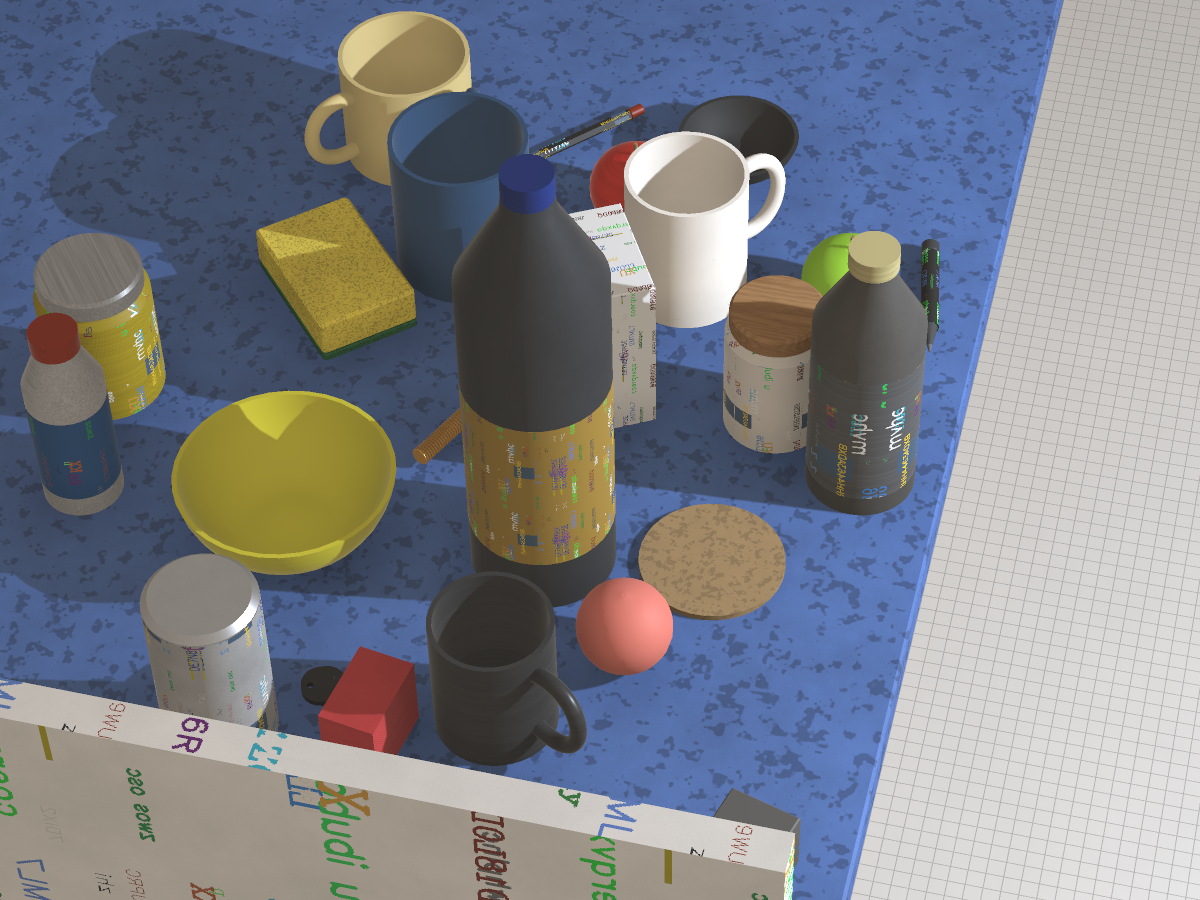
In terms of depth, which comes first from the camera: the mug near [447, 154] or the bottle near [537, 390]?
Should be the bottle.
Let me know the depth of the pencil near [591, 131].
7.1 ft, roughly.
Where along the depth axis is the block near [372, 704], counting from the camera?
5.8 ft from the camera.
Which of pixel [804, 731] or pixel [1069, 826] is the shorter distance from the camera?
The nearer one is pixel [804, 731].
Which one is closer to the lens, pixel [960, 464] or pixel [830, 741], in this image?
Pixel [830, 741].
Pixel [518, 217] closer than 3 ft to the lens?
No
